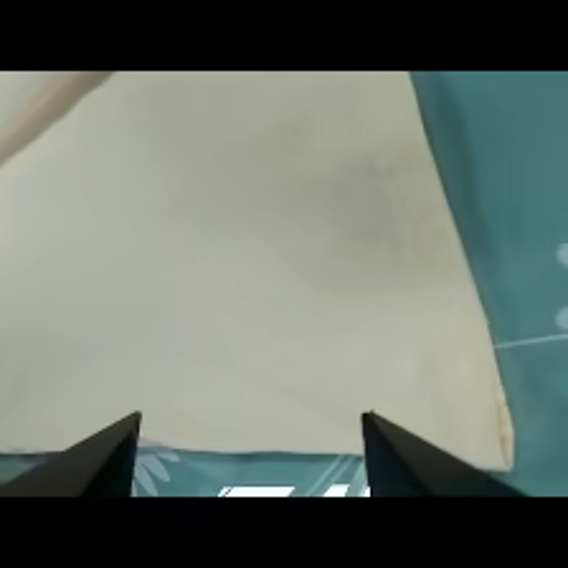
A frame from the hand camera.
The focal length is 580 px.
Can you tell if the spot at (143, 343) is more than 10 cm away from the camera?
Yes
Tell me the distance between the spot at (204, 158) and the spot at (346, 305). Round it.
About 9 cm
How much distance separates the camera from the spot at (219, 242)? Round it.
About 26 cm
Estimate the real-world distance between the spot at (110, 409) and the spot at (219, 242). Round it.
About 14 cm
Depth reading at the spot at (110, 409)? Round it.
About 35 cm
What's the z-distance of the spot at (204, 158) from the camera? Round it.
About 25 cm
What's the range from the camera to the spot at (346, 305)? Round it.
About 24 cm
